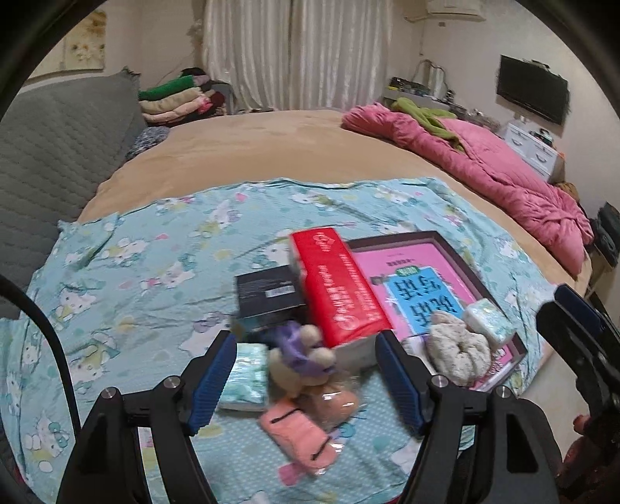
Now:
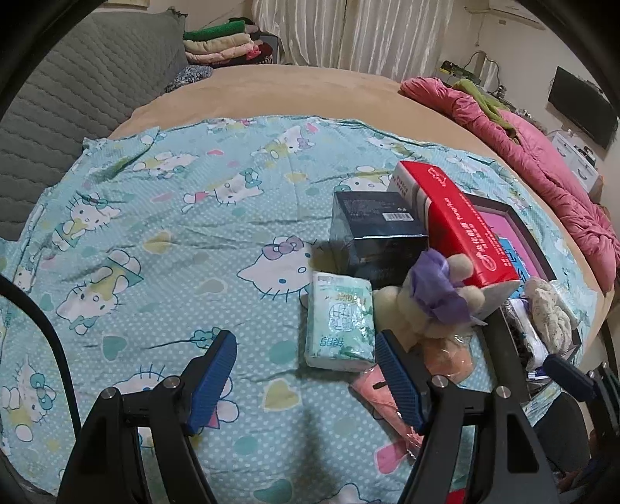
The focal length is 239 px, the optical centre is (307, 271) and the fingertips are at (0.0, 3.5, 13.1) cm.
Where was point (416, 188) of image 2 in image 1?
[297, 261]
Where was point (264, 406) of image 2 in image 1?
[200, 434]
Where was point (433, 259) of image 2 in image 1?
[285, 333]
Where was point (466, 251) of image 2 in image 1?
[325, 316]
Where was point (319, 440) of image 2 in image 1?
[234, 457]
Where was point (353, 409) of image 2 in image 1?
[260, 438]
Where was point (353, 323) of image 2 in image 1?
[247, 378]
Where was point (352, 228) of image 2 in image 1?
[240, 310]
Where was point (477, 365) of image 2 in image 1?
[372, 402]
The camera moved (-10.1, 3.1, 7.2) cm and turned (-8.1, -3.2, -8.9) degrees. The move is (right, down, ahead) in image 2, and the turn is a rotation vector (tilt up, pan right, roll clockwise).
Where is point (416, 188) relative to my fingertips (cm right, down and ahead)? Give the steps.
In image 1: (297, 261)
Lens distortion: too large to triangulate
Depth by eye ~ 21.4 cm
Right of the camera ~ 11.1 cm
Down from the camera ~ -8.4 cm
Offset = (right, down, depth) - fingertips = (11.1, -8.4, 21.4) - (0.0, 3.5, 13.1) = (11.1, -11.9, 8.3) cm
Is that point where the fingertips would close? no
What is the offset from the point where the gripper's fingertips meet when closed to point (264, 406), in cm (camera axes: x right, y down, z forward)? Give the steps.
In image 1: (200, 434)
Lens distortion: too large to triangulate
Depth by eye ~ 15.6 cm
Right of the camera ~ -3.2 cm
Down from the camera ~ 10.1 cm
Offset = (right, down, depth) - fingertips = (-3.2, 10.1, 15.6) - (0.0, 3.5, 13.1) = (-3.2, 6.6, 2.5) cm
Is that point where the fingertips would close? no
